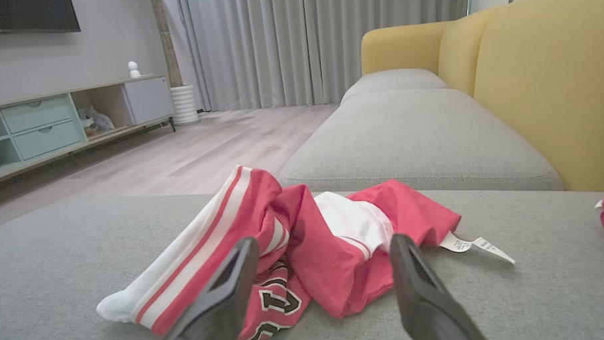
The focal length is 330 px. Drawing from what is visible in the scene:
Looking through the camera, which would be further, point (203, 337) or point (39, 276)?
point (39, 276)

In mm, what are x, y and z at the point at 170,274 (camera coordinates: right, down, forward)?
(-90, 71, 219)

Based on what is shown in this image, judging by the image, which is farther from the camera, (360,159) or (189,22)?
(189,22)

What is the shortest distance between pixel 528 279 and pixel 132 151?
283.6cm

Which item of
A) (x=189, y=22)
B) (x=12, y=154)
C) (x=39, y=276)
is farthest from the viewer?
(x=189, y=22)

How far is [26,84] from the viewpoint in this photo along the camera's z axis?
2289 millimetres

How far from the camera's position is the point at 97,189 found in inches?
72.67

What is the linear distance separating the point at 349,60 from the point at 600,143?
10.898 feet

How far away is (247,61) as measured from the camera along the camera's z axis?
12.866ft

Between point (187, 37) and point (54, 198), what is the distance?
8.971 feet

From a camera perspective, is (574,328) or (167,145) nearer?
(574,328)

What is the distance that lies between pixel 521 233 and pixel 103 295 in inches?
15.51

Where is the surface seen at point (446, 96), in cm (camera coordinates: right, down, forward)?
(53.0, -26.7, 121.6)

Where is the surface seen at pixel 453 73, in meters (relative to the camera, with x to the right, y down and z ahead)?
(0.844, -0.532, 1.864)

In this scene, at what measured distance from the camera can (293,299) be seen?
0.748 ft

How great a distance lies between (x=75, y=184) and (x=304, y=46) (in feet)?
8.572

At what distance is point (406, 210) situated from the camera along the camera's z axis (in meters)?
0.290

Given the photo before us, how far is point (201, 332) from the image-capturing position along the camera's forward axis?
67mm

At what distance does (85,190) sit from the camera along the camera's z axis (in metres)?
1.843

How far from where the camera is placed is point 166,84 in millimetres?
3063

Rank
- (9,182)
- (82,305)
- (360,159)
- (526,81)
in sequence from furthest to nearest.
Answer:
1. (9,182)
2. (526,81)
3. (360,159)
4. (82,305)

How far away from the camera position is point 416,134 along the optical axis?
28.66 inches

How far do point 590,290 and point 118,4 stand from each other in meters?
3.698
